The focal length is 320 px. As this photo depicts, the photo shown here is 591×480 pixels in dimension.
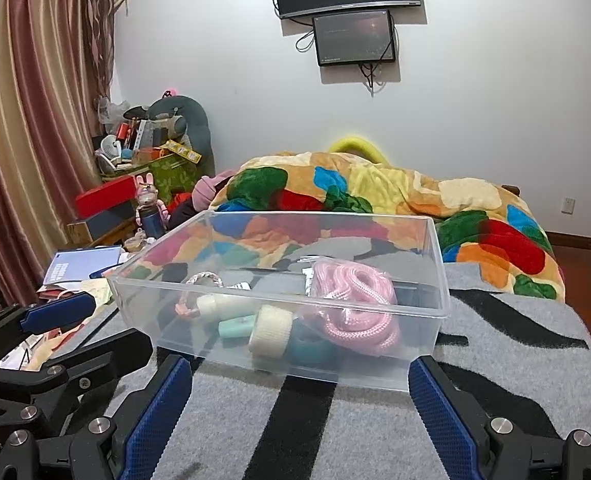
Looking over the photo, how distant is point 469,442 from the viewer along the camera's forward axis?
0.058m

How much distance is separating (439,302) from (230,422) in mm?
153

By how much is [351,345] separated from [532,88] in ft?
5.861

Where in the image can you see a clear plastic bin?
[417, 332]

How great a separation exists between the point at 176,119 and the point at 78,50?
0.949 metres

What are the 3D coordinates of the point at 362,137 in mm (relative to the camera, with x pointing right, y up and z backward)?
(363, 565, -1646)

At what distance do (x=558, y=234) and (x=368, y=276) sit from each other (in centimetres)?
190.1

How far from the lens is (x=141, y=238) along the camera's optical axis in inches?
43.19

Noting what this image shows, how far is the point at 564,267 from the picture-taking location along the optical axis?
1241 mm

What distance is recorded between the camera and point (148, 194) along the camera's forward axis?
1.171 meters

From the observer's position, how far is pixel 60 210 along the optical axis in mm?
1469

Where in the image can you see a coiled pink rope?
[356, 307]

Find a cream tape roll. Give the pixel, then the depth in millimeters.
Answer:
(271, 330), 198 millimeters

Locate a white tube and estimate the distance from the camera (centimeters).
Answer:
(223, 305), 20.1 centimeters

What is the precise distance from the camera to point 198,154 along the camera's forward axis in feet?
5.793

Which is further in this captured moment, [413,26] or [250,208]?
[413,26]

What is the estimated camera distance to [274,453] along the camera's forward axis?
0.155 metres

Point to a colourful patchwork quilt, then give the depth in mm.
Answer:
(381, 205), 831 mm

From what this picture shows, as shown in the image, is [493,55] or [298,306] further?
[493,55]

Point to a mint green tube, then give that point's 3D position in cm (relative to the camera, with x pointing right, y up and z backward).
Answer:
(235, 326), at (-4.1, -5.9, -20.7)

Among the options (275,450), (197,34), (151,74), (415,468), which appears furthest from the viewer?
(151,74)

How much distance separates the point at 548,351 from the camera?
18.7 cm

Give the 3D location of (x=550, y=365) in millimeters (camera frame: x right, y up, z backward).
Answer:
(202, -91, -174)
